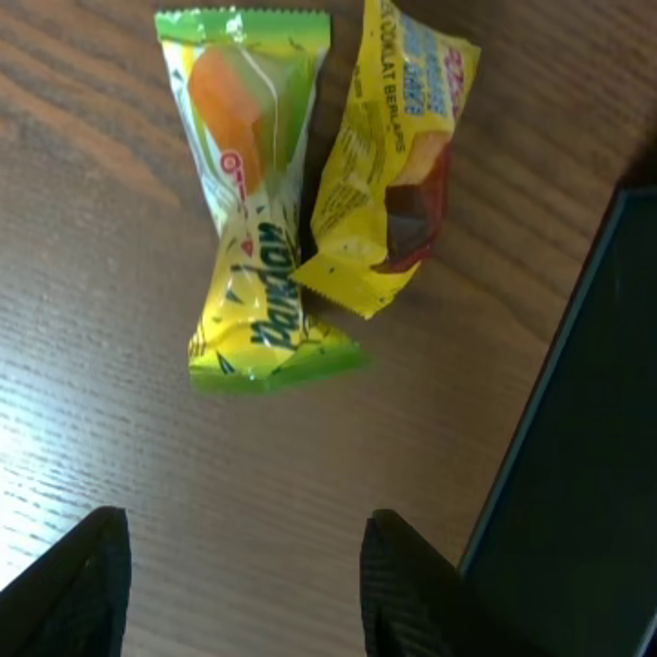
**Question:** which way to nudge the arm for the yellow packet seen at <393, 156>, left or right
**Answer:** Right

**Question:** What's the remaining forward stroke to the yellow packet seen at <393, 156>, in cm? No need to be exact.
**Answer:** Approximately 12 centimetres

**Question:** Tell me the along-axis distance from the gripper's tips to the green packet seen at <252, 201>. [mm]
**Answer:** Approximately 103 millimetres

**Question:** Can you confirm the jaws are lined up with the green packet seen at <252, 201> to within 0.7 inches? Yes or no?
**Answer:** No

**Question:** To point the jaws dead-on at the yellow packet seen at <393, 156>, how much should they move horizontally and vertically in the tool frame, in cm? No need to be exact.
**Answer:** 5 centimetres to the right, 4 centimetres up

